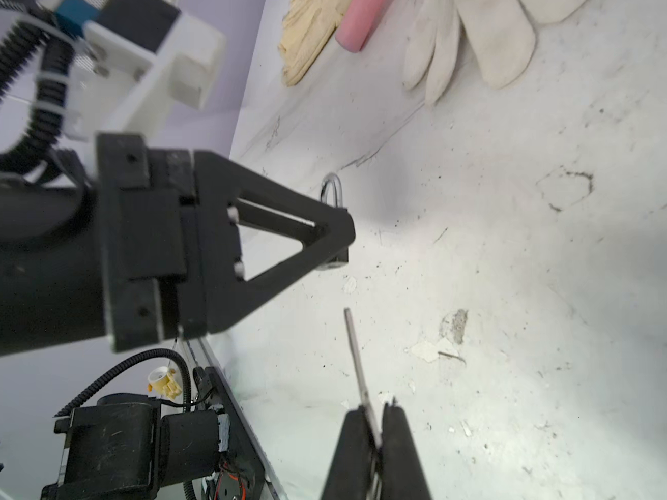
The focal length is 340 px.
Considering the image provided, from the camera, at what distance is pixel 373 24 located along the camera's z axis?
29.5 centimetres

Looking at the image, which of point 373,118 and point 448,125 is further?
point 373,118

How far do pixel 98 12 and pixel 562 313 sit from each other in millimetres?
228

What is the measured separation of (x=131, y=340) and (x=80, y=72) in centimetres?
11.7

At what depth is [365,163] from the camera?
27.8cm

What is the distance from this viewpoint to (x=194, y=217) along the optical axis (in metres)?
0.133

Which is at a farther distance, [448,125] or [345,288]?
[345,288]

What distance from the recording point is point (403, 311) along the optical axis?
8.72 inches

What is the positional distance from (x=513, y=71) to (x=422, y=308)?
0.450 ft

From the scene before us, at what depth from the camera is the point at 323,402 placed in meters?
0.278

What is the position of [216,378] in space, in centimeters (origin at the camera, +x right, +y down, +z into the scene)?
(-14.5, 15.2, 46.6)

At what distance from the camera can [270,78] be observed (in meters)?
0.492

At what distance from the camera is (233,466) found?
37.1 centimetres

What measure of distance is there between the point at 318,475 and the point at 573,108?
28.2cm

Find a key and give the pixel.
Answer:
(354, 352)

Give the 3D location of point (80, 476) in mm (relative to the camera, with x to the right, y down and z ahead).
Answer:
(-199, 169, 311)

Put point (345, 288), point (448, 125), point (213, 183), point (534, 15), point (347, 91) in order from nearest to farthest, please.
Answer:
point (213, 183)
point (534, 15)
point (448, 125)
point (345, 288)
point (347, 91)

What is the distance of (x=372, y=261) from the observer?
9.98 inches
